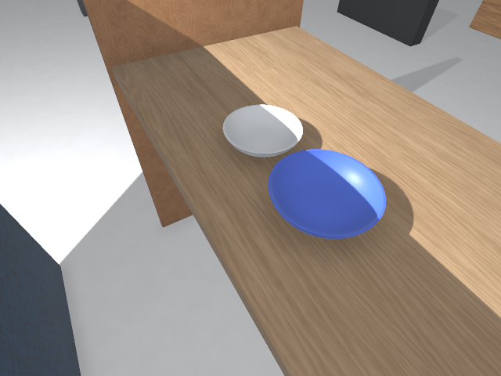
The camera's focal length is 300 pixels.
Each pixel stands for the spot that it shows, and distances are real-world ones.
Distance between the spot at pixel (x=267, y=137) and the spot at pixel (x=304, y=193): 13 cm
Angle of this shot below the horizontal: 48 degrees
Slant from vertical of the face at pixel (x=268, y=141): 90 degrees
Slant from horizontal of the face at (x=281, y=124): 40 degrees
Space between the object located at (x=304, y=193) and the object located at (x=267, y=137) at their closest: 2 cm
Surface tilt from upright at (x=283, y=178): 44 degrees
